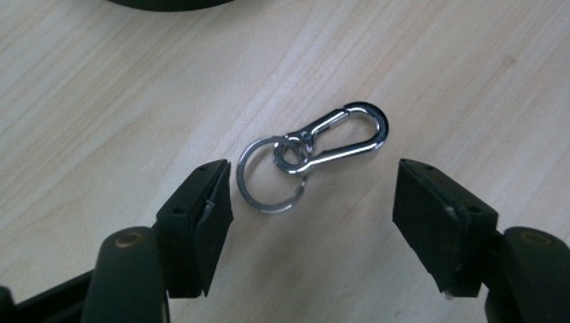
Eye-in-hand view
> Determine the distance from pixel 273,137 to pixel 149,218.
(1) 89 millimeters
(2) 61 millimeters
2
> Is pixel 149,218 more remote from the camera than pixel 123,250?
(1) No
(2) Yes
2
> camera to pixel 398,133 distance pls
(1) 484 millimeters
(2) 65 millimeters
(3) 248 millimeters
(4) 127 millimeters
4
> If I'm looking through this camera, how far away is pixel 273,137?
(1) 48 millimeters
(2) 124 millimeters
(3) 77 millimeters
2
> Judge whether pixel 74,213 lies more than 90 millimeters away from the camera.
(1) Yes
(2) No
1
> Find the distance between pixel 24,216 and the camera.
(1) 117 millimeters
(2) 58 millimeters
1
> how far away is pixel 211,51 from the camera in this shot
(1) 69 millimeters
(2) 128 millimeters
2
